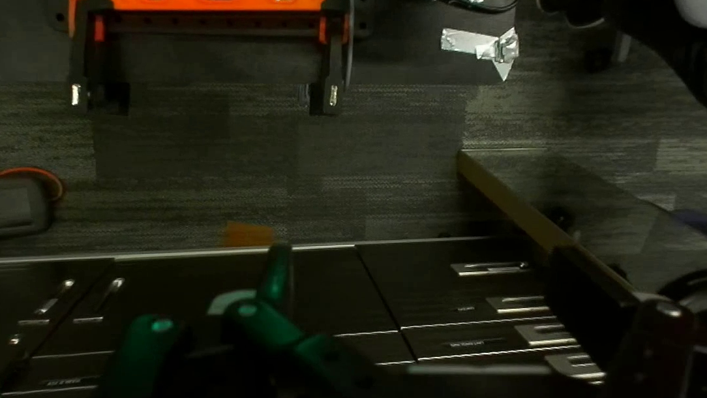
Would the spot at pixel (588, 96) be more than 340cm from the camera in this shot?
no
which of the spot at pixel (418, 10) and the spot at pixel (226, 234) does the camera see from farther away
the spot at pixel (226, 234)
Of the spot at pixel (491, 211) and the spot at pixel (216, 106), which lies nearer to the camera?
the spot at pixel (216, 106)
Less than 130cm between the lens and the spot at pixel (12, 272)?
yes
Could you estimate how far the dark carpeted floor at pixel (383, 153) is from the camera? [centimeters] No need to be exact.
about 134cm
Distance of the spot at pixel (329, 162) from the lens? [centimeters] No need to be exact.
about 132cm
